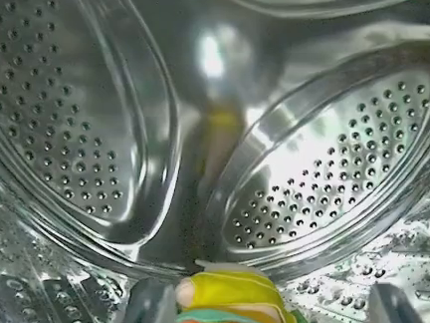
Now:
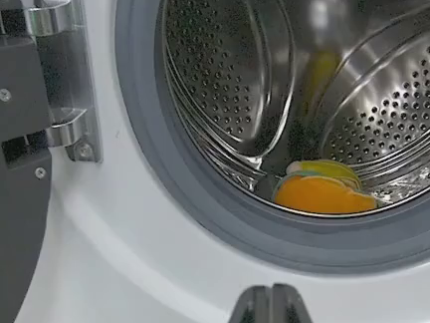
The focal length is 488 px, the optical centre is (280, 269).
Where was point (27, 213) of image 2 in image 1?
out of view
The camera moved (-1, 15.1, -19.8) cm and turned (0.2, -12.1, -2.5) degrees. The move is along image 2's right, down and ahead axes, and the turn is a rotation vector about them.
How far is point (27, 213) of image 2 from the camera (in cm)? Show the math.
In image 1: out of view, so can't triangulate
Depth ≈ 34.1 cm
